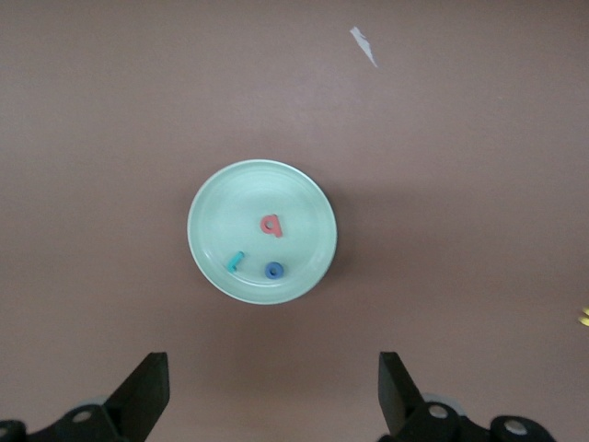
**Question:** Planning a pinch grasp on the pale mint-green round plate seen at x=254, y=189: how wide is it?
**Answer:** 7.8 inches.

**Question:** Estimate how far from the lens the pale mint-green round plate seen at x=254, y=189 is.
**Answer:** 19.0 inches.

